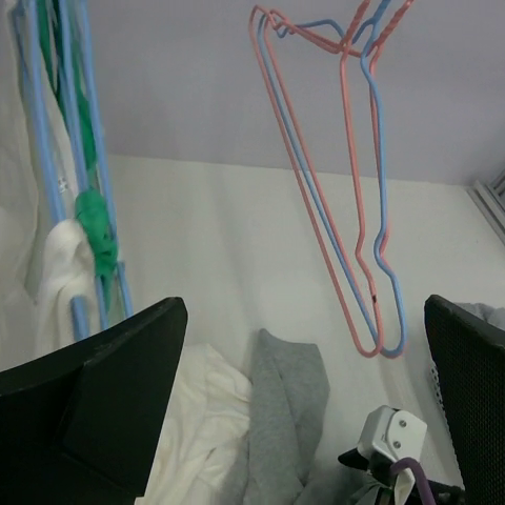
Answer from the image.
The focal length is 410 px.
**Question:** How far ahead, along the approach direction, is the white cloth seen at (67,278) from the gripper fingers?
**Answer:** 3.0 centimetres.

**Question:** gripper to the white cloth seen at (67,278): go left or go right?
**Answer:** Left.

